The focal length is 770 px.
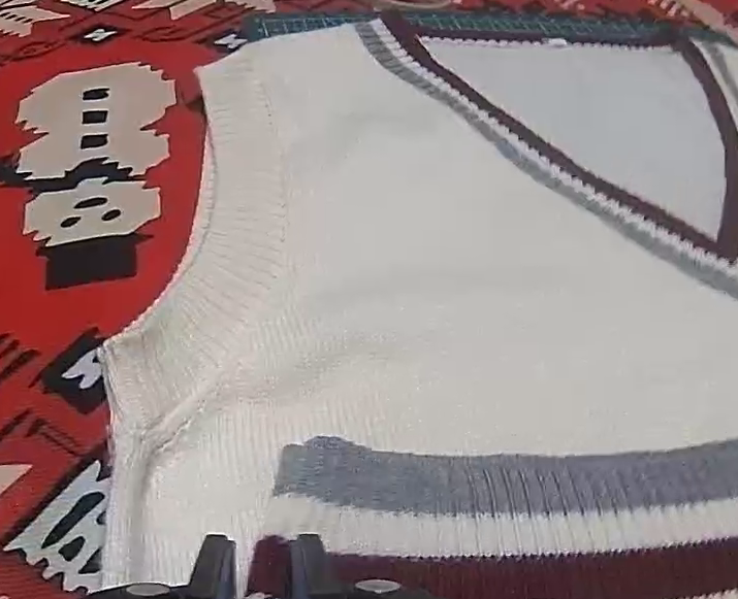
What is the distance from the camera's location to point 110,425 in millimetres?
181

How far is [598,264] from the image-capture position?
0.840ft

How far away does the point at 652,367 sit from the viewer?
0.23m

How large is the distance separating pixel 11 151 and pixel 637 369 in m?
0.25

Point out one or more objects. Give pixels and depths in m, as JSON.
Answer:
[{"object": "cream knit V-neck vest", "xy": [472, 298], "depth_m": 0.236}]

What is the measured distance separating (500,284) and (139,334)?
0.11 metres

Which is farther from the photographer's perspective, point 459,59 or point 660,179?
point 459,59

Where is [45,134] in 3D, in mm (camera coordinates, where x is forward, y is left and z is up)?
(292, 130, 71)

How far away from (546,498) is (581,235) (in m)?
0.11

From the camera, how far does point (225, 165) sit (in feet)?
0.88

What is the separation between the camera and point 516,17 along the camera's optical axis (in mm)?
405

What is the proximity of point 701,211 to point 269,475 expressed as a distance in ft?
0.67

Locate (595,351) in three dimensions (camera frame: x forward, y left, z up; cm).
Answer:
(22.7, -6.9, -1.4)

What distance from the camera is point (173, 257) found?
0.25 metres

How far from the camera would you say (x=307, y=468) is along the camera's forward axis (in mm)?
184

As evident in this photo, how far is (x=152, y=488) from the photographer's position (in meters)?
0.18

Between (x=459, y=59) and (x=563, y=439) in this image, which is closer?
(x=563, y=439)

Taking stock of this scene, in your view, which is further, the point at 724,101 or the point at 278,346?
the point at 724,101
